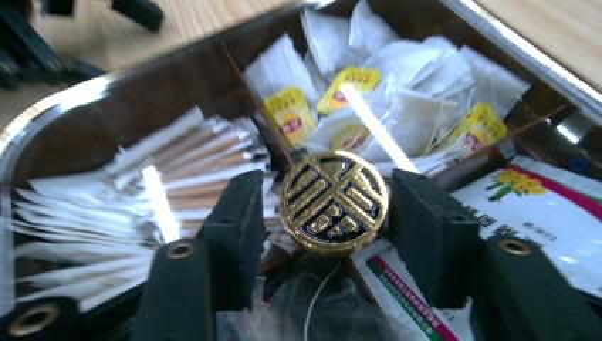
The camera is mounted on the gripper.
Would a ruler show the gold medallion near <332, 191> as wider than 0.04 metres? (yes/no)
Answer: no
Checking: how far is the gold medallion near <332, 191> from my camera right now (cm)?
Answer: It's about 8.2 centimetres away.
